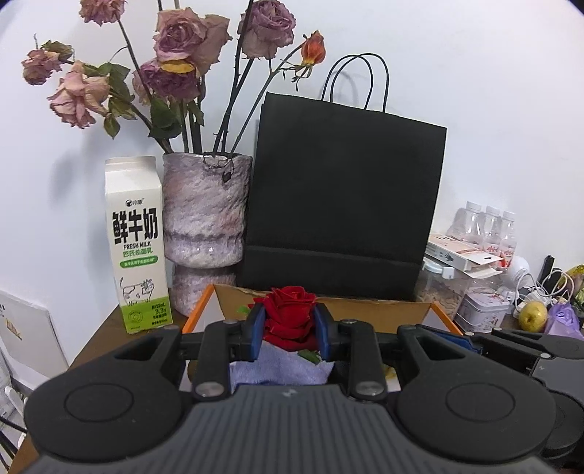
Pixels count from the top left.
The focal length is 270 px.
1. Identify the one closer to the camera: pixel (166, 317) or pixel (217, 375). Reply in plain English.
Pixel (217, 375) is nearer.
2. Identify the one closer to the camera: pixel (425, 91) or pixel (258, 202). Reply in plain English.
Pixel (258, 202) is nearer.
3. Identify the one closer to the camera: pixel (214, 285) or pixel (506, 244). Reply in plain English.
Pixel (214, 285) is nearer.
4. Work out how far pixel (457, 272) is from the camera's viewpoint. Reply in plain English.
Approximately 0.361 m.
5. Find the distance between pixel (457, 272) and pixel (258, 202). Reply in plain English.
Estimated: 0.312 m.
6. If I drew a straight line from pixel (506, 244) to pixel (425, 91), how long would it be? Reply in plain English.
Just about 0.359 m.
